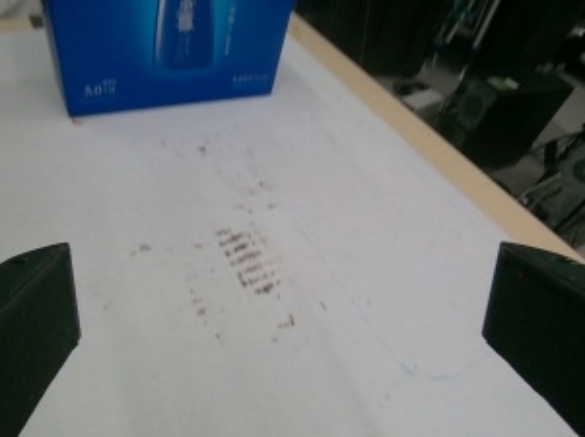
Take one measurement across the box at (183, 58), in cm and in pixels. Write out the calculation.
Physical size: about 24.3 cm
Edges: (55, 58), (278, 58)
Size in pixels = 278 - 55 = 223 px
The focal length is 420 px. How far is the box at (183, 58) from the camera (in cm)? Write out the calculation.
Depth = focal length * physical size / size in pixels = 420 * 24.3 / 223 = 45.8 cm
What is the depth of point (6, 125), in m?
0.423
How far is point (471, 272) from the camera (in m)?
0.378
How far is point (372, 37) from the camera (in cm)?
187.9
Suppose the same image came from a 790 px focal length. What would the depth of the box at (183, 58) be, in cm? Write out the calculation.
Depth = focal length * physical size / size in pixels = 790 * 24.3 / 223 = 86.1 cm
